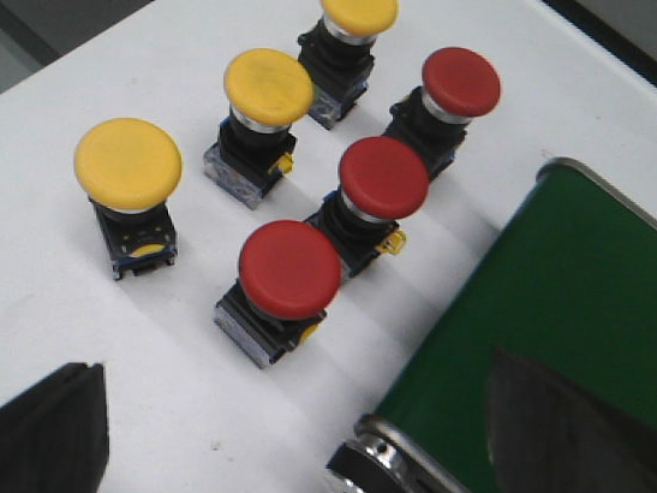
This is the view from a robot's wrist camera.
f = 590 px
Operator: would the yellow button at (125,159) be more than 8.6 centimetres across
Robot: Nope
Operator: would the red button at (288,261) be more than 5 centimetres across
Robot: Nope
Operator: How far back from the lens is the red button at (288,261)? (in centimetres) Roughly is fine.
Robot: 22 centimetres
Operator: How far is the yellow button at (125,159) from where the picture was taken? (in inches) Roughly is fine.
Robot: 9 inches
